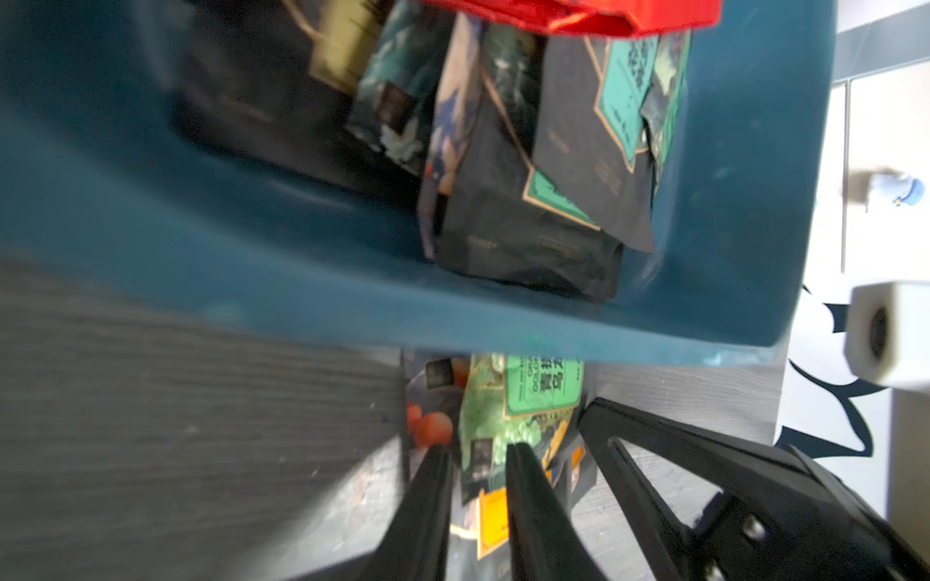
What's the fingertip-to-target distance if the target is the green-labelled tea bag near <540, 388>? Reply in plain English.
I'd put it at 3.8 centimetres.
